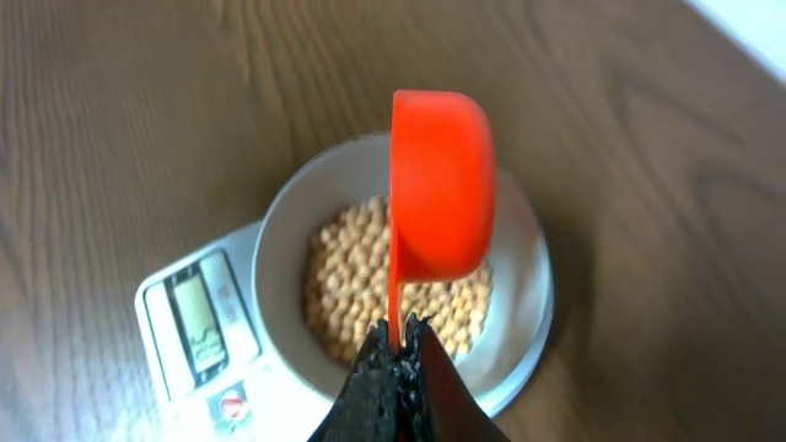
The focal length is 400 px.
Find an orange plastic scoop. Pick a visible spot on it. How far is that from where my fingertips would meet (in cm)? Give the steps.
Where the fingertips would meet: pixel (388, 365), depth ~ 9.5 cm
Orange plastic scoop: pixel (440, 130), depth ~ 10.1 cm
Ahead = object depth - fingertip depth = 10.1 - 9.5 = 0.6 cm
Right of the fingertips ~ 1.3 cm
Down from the fingertips ~ -5.7 cm
Straight-line distance = sqrt(ahead**2 + right**2 + down**2) = sqrt(0.6**2 + 1.3**2 + (-5.7)**2) = 5.9 cm
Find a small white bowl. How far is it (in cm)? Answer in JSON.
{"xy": [345, 176], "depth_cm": 19.5}
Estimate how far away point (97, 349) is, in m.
0.236
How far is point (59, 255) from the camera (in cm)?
25.8
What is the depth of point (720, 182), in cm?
26.2
